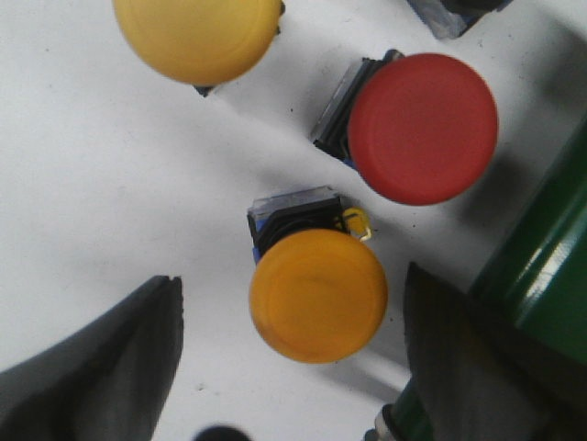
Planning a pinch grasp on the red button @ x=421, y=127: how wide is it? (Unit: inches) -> 1.5 in
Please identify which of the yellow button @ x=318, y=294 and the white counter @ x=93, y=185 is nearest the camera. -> the yellow button
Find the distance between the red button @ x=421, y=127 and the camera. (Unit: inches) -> 4.4 in
